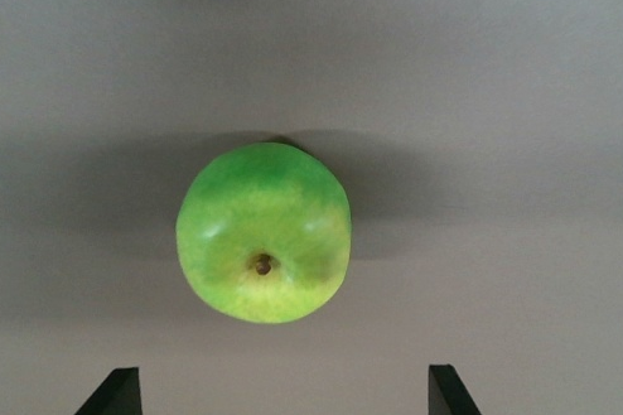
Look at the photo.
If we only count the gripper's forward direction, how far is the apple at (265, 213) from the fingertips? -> 0.049 m ahead.
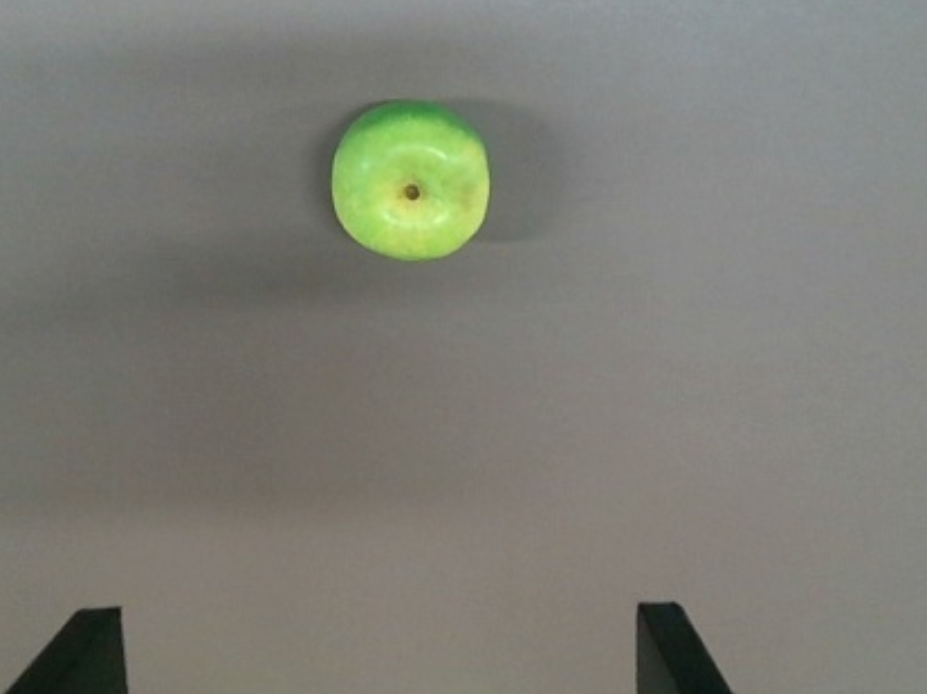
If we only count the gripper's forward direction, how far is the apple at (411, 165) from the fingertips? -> 0.264 m ahead.
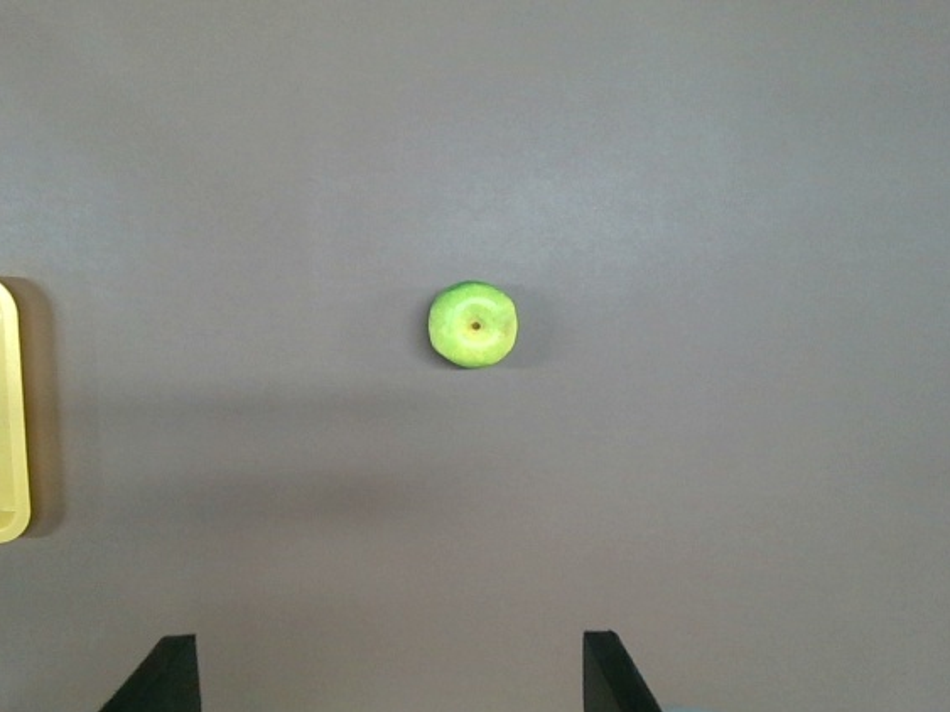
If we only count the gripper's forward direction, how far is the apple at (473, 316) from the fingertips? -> 0.415 m ahead.
